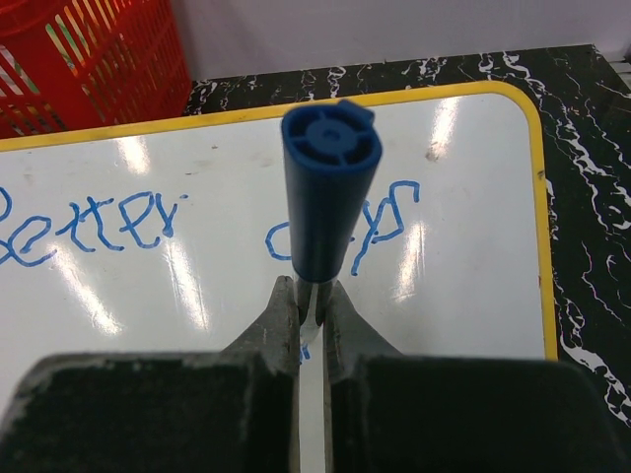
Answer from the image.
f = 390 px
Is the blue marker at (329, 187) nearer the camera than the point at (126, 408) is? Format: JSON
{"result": false}
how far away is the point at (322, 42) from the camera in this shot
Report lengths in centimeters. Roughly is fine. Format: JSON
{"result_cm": 57}
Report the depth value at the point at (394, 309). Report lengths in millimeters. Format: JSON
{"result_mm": 197}
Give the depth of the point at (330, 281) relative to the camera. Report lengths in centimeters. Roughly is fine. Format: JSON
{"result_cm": 9}
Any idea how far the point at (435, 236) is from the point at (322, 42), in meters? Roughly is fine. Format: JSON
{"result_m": 0.48}
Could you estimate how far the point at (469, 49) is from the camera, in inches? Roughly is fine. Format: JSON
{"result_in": 23}
